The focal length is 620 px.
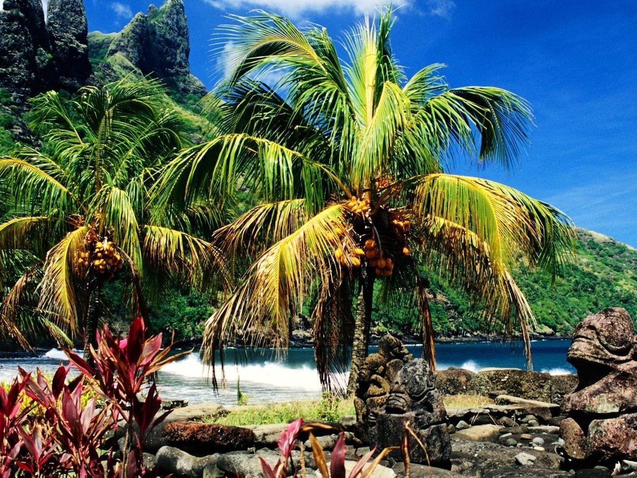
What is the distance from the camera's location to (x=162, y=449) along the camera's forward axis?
6.36 m

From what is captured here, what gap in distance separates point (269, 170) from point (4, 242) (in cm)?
575

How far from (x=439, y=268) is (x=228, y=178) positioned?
3.57 m

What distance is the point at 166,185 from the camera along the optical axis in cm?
825

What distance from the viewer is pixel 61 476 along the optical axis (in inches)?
103

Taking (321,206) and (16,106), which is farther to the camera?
(16,106)

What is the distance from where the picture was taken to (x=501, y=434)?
26.7 ft

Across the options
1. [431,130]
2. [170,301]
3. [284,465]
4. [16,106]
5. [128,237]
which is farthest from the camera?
[16,106]

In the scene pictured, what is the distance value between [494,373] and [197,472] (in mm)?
7104

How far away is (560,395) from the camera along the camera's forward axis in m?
10.6

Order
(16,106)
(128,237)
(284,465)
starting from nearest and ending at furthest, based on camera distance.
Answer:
(284,465) < (128,237) < (16,106)

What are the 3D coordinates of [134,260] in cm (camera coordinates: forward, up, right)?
(1007, -36, -303)

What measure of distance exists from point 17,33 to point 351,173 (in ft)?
152

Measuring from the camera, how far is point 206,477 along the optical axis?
19.5 ft

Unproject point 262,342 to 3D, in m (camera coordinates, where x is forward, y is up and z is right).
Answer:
(7.06, -1.18, -0.64)

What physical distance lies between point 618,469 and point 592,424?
433mm

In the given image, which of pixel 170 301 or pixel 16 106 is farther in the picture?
pixel 16 106

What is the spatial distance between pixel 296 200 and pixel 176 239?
10.1ft

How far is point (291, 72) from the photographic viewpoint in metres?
8.86

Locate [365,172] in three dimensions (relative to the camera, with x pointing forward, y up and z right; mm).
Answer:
(7322, 791, 558)

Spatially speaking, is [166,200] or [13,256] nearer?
[166,200]

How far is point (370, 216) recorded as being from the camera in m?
7.99

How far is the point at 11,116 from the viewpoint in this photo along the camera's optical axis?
129 ft
